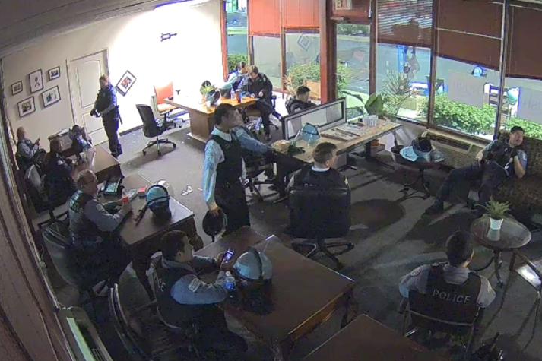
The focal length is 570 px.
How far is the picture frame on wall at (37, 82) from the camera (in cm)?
844.5
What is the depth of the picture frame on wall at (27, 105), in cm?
836.7
